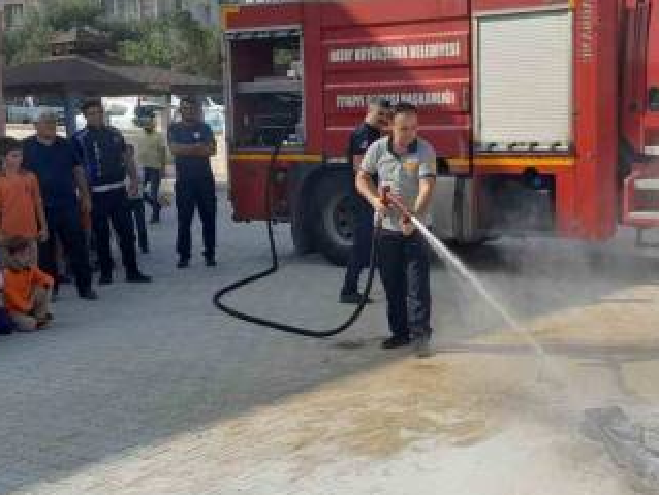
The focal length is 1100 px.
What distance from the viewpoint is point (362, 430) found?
577 cm

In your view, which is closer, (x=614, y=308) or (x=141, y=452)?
(x=141, y=452)

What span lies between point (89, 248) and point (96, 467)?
6310 millimetres

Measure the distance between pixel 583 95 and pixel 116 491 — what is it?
6.22 m

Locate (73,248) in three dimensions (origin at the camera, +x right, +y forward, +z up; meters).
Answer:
(-2.38, 10.42, -0.01)

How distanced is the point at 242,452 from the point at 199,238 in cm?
959

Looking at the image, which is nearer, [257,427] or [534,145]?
[257,427]

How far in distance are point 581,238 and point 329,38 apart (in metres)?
3.48

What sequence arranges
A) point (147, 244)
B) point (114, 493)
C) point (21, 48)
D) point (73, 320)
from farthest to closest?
point (21, 48) > point (147, 244) > point (73, 320) > point (114, 493)

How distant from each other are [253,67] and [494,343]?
587 cm

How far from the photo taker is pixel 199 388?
6.87 m

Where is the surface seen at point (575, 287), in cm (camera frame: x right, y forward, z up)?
(227, 1003, -37)

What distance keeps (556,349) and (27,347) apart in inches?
155

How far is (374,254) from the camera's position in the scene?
7944 mm

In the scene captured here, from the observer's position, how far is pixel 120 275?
39.1ft

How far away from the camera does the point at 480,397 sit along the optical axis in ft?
20.7

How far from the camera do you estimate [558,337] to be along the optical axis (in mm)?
7859

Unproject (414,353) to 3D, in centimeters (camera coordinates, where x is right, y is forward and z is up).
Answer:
(58, 751, -73)

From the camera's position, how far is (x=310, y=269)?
38.5 ft

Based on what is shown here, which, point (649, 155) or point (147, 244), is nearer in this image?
point (649, 155)

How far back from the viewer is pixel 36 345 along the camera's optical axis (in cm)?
847

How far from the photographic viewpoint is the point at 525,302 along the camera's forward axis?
937cm

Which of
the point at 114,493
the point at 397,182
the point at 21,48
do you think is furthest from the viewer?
the point at 21,48
